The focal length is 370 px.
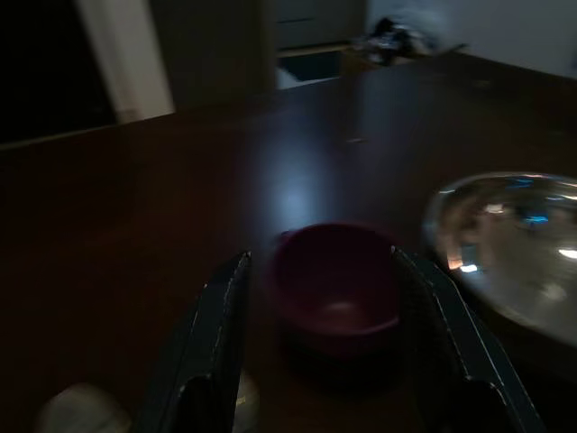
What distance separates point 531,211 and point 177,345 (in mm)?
306

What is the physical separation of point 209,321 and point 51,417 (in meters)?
0.217

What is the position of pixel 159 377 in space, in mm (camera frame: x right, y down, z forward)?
(-24, 29, 65)

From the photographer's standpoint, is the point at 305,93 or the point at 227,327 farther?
the point at 305,93

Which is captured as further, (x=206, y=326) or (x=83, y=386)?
(x=83, y=386)

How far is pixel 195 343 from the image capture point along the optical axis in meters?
0.070

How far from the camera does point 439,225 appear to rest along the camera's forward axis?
273 millimetres

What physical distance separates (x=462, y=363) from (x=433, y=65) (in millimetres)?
918

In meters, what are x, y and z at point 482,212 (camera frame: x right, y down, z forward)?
(0.154, -0.003, 0.294)

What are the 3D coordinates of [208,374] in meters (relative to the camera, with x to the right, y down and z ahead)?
(-0.015, 0.029, 0.066)

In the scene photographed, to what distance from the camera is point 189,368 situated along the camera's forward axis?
66 mm

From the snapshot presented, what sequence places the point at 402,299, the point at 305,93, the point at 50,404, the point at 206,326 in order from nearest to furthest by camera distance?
the point at 206,326, the point at 402,299, the point at 50,404, the point at 305,93

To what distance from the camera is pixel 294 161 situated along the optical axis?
0.474 meters

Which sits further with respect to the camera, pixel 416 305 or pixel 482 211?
pixel 482 211

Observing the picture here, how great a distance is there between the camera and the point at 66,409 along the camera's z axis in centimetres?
22.3

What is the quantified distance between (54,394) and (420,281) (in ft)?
0.827

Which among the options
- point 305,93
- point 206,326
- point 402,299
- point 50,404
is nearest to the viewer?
point 206,326

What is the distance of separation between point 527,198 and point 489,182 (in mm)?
31

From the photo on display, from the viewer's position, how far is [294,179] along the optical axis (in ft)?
1.438

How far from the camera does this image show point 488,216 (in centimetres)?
29.2

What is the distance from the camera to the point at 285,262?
25.9 centimetres

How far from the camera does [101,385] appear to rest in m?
0.235
